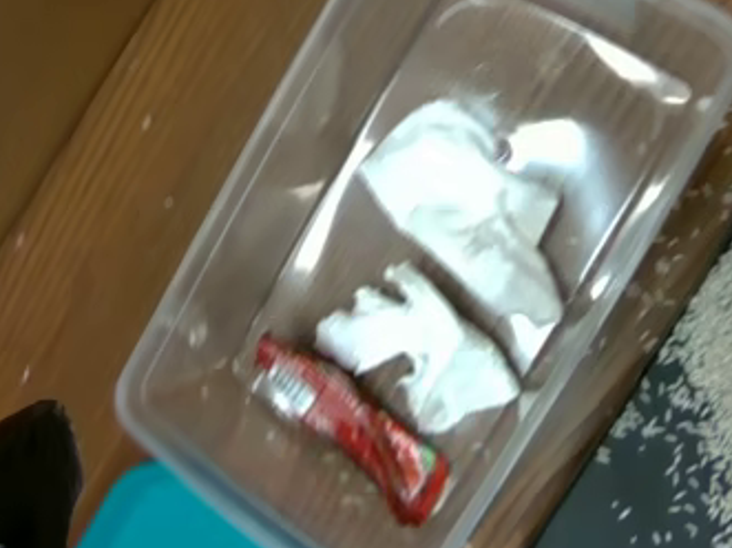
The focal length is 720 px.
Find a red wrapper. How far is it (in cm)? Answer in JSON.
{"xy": [306, 390], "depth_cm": 42.3}
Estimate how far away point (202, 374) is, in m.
0.443
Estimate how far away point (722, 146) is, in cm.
39.2
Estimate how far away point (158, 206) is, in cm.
48.3
